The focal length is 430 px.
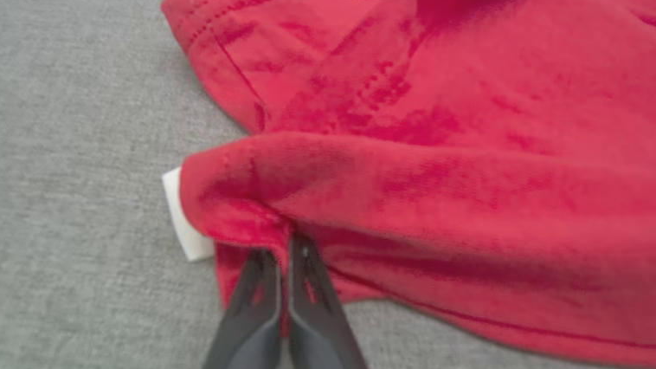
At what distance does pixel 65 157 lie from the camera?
0.108 m

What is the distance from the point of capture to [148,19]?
160 millimetres

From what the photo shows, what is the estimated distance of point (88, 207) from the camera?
0.322ft

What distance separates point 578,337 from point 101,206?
4.47 inches

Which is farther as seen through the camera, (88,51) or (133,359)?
(88,51)

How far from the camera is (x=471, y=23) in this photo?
143mm

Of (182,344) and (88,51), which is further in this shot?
(88,51)

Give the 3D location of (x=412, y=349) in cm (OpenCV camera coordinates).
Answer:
(1.8, 3.4, 8.6)

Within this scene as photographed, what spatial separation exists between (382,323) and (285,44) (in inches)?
3.32

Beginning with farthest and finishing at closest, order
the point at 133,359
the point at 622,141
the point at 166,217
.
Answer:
1. the point at 622,141
2. the point at 166,217
3. the point at 133,359

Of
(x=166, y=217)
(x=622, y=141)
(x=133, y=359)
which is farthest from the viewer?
(x=622, y=141)

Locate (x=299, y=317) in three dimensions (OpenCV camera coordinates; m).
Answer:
(-0.005, 0.023, 0.073)

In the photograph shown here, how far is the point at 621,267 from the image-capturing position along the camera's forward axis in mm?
92

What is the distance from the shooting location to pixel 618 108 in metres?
0.133

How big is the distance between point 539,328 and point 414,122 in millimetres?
60

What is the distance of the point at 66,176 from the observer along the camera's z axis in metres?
0.104

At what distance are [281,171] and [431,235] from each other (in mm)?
35

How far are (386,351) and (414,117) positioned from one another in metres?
0.064

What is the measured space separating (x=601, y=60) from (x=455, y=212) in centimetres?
8.5

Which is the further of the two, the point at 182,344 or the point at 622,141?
the point at 622,141

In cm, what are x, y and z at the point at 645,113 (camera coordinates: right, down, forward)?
(9.5, -2.1, 13.3)

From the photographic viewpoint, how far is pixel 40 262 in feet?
0.286

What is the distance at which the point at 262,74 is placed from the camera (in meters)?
0.128
